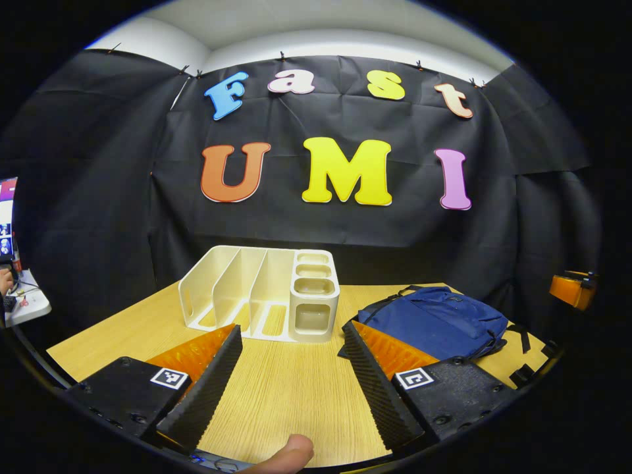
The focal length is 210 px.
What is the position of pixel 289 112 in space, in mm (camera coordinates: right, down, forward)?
(-101, -608, 737)

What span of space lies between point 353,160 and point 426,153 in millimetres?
329

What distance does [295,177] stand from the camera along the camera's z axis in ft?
2.518

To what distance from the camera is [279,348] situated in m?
0.354

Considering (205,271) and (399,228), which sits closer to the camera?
(205,271)

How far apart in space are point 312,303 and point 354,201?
51.4 centimetres

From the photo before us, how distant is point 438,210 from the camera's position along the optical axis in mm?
721

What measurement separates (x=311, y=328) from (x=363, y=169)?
0.651 metres

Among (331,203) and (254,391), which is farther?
(331,203)

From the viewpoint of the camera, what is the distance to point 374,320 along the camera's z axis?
40.5 cm

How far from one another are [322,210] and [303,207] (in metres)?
0.073

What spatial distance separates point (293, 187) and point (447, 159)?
0.665 meters

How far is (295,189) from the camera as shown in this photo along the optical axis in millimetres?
771

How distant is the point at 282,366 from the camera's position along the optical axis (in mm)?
299

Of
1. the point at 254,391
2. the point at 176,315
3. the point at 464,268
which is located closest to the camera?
the point at 254,391

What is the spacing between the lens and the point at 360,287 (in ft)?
2.379

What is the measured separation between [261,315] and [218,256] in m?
0.232

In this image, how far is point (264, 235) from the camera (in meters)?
0.779

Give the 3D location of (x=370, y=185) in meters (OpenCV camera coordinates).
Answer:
(0.210, -0.224, 0.757)

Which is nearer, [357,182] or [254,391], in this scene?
[254,391]

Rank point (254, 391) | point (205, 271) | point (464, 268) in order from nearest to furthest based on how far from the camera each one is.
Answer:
1. point (254, 391)
2. point (205, 271)
3. point (464, 268)

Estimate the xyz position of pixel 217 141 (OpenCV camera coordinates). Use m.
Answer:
(-0.420, -0.478, 0.748)

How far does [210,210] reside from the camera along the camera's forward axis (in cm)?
76.7
